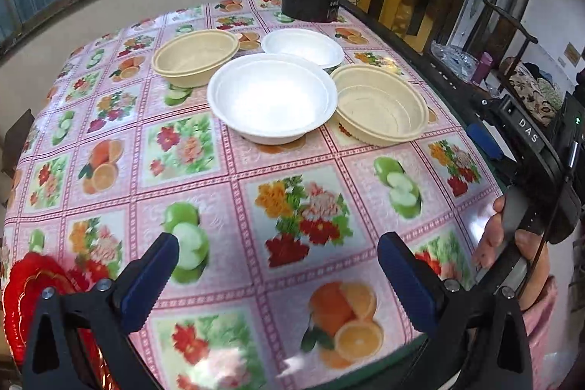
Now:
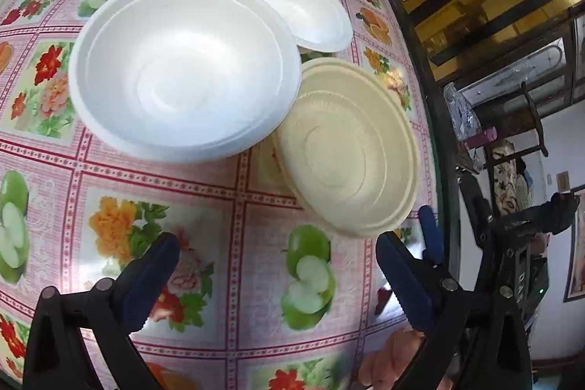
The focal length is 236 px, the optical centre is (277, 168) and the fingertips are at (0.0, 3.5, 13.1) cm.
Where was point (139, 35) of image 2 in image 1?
[235, 96]
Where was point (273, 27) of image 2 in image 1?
[303, 65]
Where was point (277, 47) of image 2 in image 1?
[312, 74]
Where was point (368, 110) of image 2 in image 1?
[378, 86]
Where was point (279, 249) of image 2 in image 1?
[372, 174]
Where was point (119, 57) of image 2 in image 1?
[231, 111]
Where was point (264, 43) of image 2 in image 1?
[305, 75]
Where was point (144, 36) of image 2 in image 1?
[238, 96]
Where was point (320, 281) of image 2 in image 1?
[406, 184]
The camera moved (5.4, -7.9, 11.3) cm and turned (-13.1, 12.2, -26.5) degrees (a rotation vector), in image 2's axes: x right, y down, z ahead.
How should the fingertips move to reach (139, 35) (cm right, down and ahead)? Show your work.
In image 1: (235, 96)
Lens distortion: too large to triangulate
Depth ≈ 13.3 cm
Right of the camera ≈ -10.3 cm
Down from the camera ≈ -9.9 cm
Offset = (right, down, depth) - fingertips = (-10.3, -9.9, 13.3) - (0.0, 3.5, 13.1) = (-10.3, -13.4, 0.2) cm
Between the fingers? no
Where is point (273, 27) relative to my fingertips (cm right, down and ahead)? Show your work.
In image 1: (303, 65)
Lens distortion: too large to triangulate
Depth ≈ 15.2 cm
Right of the camera ≈ -0.3 cm
Down from the camera ≈ -10.4 cm
Offset = (right, down, depth) - fingertips = (-0.3, -10.4, 15.2) - (0.0, 3.5, 13.1) = (-0.3, -13.9, 2.1) cm
Between the fingers? no
